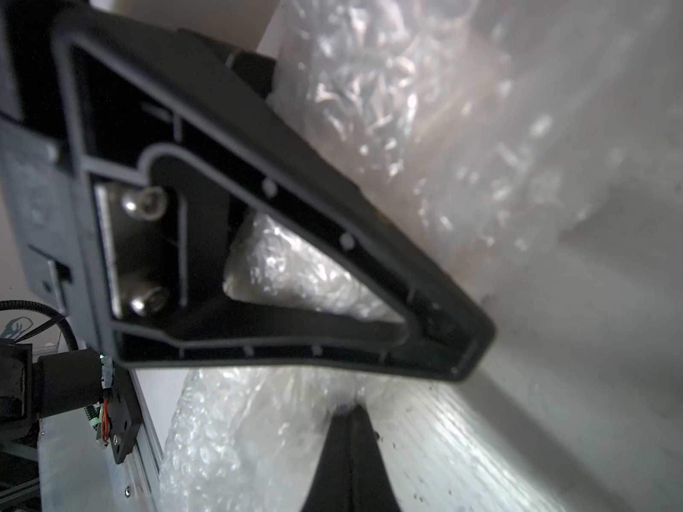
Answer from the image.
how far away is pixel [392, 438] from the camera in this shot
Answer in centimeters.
~12.9 cm
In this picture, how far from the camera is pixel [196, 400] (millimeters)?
~103 mm
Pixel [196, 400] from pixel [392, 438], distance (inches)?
~3.3 in
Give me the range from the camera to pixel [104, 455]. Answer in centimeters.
~38.7 cm
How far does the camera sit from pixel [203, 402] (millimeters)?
~100 mm
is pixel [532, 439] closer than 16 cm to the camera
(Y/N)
Y
